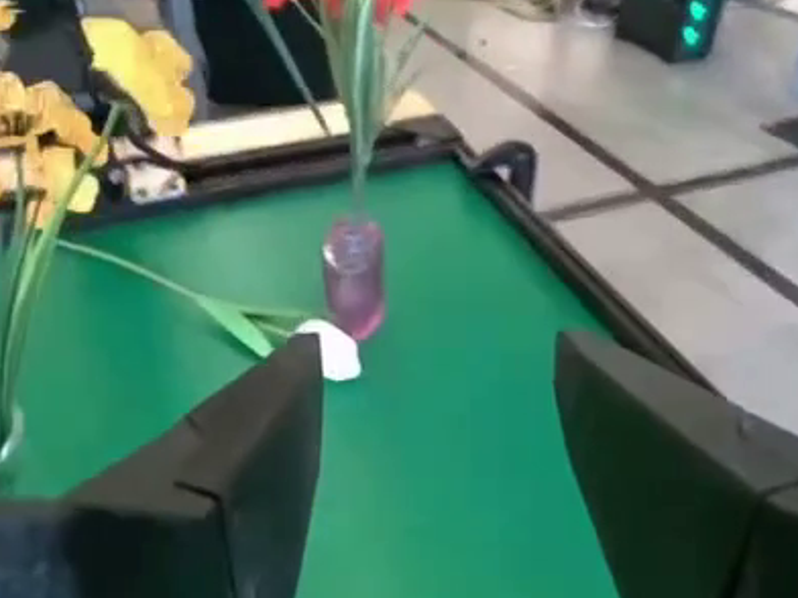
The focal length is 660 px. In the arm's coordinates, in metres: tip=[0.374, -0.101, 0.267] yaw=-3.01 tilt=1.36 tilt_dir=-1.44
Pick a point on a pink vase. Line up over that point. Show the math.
Pink vase: pixel (353, 279)
Spot straight below the gripper: below the image
Offset right in the image ~ -0.022 m
Offset up in the image ~ 0.301 m
Image right, in the arm's axes = (cos(yaw), sin(yaw)) = (cos(-3.01), sin(-3.01)) = (-0.991, -0.131)
Image up, in the arm's axes = (-sin(yaw), cos(yaw)) = (0.131, -0.991)
Move = offset right * image right + offset up * image up = -0.022 * (-0.991, -0.131) + 0.301 * (0.131, -0.991) = (0.061, -0.295) m
Target = tip + move = (0.374, -0.101) + (0.061, -0.295) = (0.435, -0.396) m
Distance to move = sqrt(0.061**2 + (-0.295)**2) = 0.301 m
Lined up to begin with (within 0.02 m)? 0.301 >= 0.02, so no
